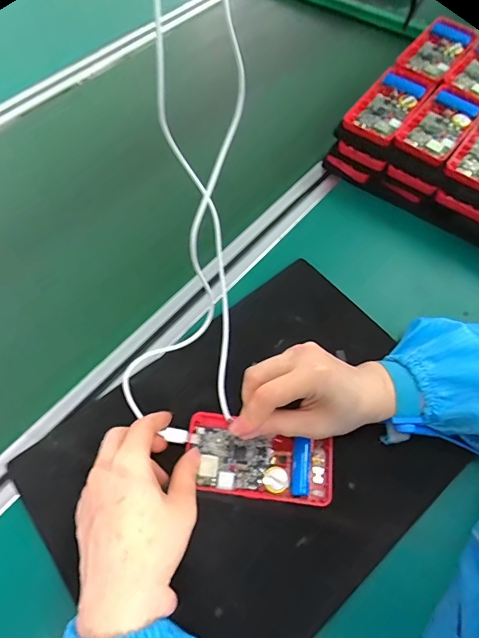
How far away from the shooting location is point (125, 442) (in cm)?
29.0

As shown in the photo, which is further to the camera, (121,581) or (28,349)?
(28,349)

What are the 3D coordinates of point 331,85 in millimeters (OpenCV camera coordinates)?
(127, -323, 549)

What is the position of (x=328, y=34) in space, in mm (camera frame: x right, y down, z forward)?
(160, -512, 717)

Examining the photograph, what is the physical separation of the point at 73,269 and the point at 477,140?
0.53 meters

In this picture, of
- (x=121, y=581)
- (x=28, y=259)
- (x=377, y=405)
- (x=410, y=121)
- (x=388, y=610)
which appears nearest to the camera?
(x=121, y=581)

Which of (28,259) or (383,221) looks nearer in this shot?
(383,221)

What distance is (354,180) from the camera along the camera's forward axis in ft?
1.65

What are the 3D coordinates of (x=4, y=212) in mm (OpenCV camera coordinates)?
(-321, -146, 545)

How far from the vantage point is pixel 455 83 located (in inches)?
18.59

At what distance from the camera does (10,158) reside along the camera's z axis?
553 millimetres

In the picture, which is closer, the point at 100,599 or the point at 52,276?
the point at 100,599

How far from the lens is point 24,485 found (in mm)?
332

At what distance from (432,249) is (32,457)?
0.47 meters

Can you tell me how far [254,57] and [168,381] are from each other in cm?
81.1

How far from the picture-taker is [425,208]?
472 millimetres

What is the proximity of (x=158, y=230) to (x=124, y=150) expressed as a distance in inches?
4.41

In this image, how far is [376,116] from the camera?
0.46m

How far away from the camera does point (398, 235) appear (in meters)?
0.49

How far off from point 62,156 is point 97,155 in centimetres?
5.4

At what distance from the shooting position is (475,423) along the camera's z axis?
312mm

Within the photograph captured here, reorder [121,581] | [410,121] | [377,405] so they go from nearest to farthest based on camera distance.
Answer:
[121,581] → [377,405] → [410,121]

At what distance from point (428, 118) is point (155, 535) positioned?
0.51 meters
